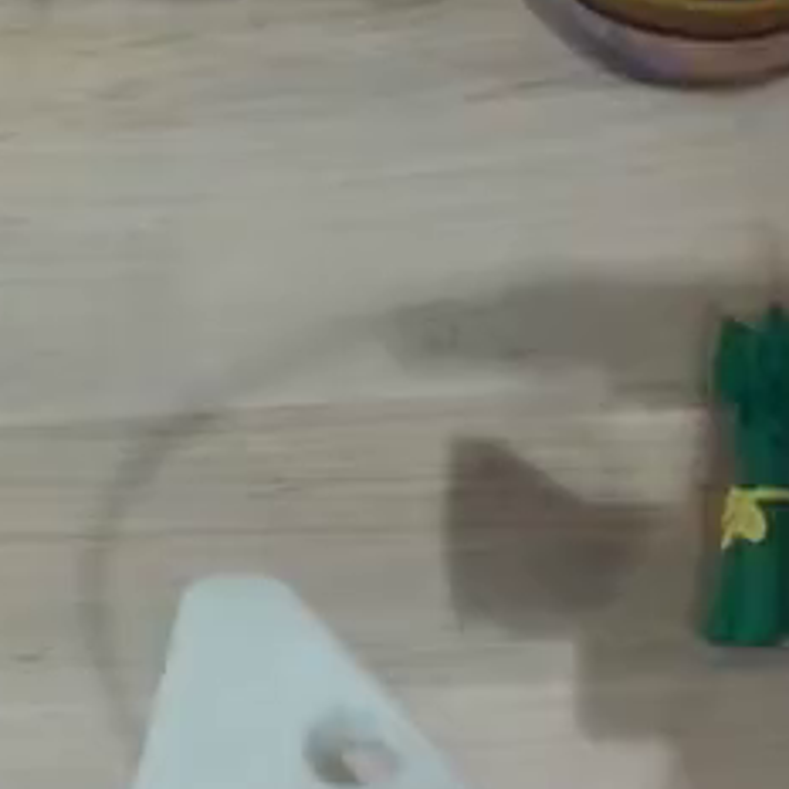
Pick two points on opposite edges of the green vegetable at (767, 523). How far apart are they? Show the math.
Actual size ≈ 10.6 cm
Edge pixels: (764, 646), (773, 304)
Apparent size = √((773 − 764)² + (646 − 304)²) = 342 px
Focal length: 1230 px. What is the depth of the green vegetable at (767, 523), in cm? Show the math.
Distance = focal length × actual size / apparent size = 1230 × 10.6 / 342 = 38.1 cm
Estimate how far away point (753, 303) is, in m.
0.39
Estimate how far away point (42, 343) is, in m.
0.41
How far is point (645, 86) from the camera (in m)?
0.40
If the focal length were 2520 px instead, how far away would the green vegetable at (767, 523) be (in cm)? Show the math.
Distance = focal length × actual size / apparent size = 2520 × 10.6 / 342 = 78.1 cm
